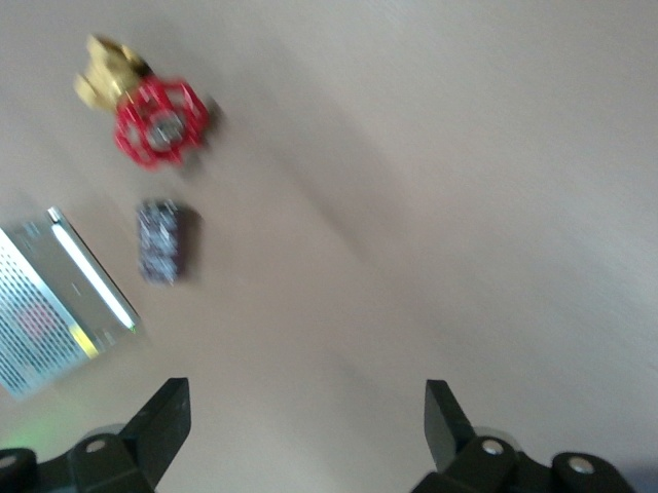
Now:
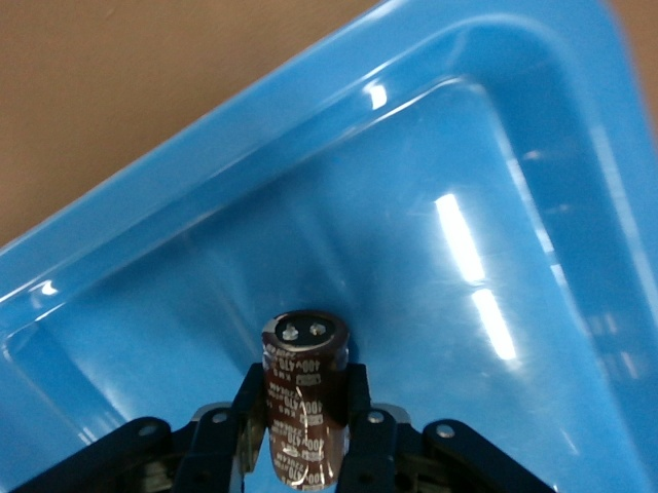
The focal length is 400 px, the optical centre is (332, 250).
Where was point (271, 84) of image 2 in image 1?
out of view
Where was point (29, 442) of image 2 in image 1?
out of view
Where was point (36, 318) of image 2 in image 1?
out of view
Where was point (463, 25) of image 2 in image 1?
out of view
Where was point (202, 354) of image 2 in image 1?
out of view
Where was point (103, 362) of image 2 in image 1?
out of view
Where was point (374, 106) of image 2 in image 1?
out of view
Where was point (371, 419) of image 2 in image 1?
on the gripper
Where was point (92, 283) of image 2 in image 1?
out of view
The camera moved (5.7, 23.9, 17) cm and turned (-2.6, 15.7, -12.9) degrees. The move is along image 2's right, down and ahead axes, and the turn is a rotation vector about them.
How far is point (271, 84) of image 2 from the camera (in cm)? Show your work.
Same point in image 1: out of view, so can't triangulate
Estimated depth ≈ 9.9 cm
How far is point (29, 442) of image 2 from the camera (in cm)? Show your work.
Same point in image 1: out of view, so can't triangulate
Estimated depth ≈ 16.7 cm
